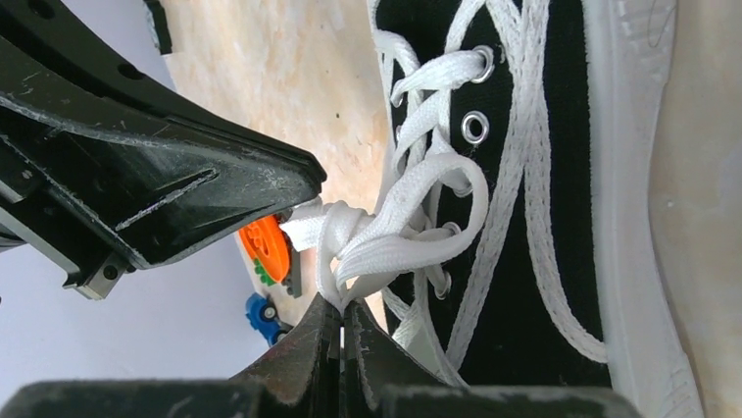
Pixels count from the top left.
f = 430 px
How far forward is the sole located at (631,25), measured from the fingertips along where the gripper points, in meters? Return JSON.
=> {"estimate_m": 0.019}
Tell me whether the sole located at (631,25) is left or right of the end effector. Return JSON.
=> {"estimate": "right"}
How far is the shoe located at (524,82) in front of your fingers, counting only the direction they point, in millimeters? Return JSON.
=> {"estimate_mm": 8}
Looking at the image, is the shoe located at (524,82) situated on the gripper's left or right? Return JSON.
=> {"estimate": "right"}
